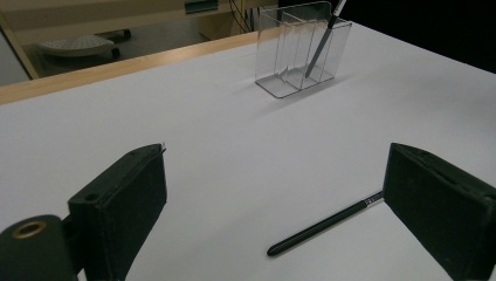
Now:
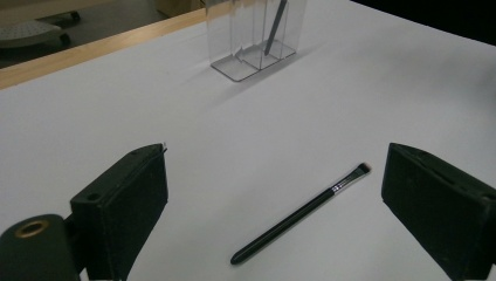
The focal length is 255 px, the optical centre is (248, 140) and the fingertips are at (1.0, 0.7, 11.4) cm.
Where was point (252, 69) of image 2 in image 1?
[292, 89]
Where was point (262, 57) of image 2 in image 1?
[303, 79]
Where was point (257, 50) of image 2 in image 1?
[298, 73]
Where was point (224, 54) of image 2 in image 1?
[268, 73]
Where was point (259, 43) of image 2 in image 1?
[300, 67]
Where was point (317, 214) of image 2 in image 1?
[350, 222]
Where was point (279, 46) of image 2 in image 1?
[318, 71]
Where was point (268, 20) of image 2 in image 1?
[313, 46]
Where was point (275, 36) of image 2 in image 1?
[316, 62]
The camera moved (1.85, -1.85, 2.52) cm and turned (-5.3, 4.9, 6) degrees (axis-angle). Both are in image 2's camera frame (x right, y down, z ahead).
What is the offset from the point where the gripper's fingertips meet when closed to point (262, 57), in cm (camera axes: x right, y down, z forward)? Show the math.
Same point in image 1: (303, 79)
Lens distortion: small
Without the rotation = (303, 79) rotated by (5.3, -4.9, -6) degrees = (274, 50)
Parallax in x = 274 - 262 = 12 px
Pixels from centre = 274 - 248 = 26 px
Depth = (focal length × move right - pixels from centre × move ahead) / parallax = (255 × 1.85 - 26 × 2.52) / 12 = (471.75 - 65.52) / 12 = 406.23 / 12 = 33.9 cm
Right of the camera = (x - centre x) × depth / focal length = (262 - 248) × 33.9 / 255 = 1.9 cm
Down from the camera = (y - centre y) × depth / focal length = (57 - 140) × 33.9 / 255 = -11.0 cm
Offset = (right, down, depth) - fingertips = (1.9, -11.0, 33.9) - (1.0, 0.7, 11.4) = (0.9, -11.7, 22.5) cm
Between the fingers? no
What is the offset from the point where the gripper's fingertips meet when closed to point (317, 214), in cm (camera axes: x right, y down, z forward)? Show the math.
Same point in image 1: (350, 222)
Lens distortion: small
Without the rotation = (350, 222) rotated by (5.3, -4.9, -6) degrees = (330, 185)
Parallax in y = 185 - 214 = -29 px
Pixels from centre = 185 - 140 = 45 px
Depth = (focal length × move down - pixels from centre × move ahead) / parallax = (255 × (-1.85) - 45 × 2.52) / (-29) = (-471.75 - 113.4) / (-29) = -585.15 / (-29) = 20.2 cm
Right of the camera = (x - centre x) × depth / focal length = (317 - 248) × 20.2 / 255 = 5.5 cm
Down from the camera = (y - centre y) × depth / focal length = (214 - 140) × 20.2 / 255 = 5.9 cm
Offset = (right, down, depth) - fingertips = (5.5, 5.9, 20.2) - (1.0, 0.7, 11.4) = (4.5, 5.2, 8.8) cm
Between the fingers? no
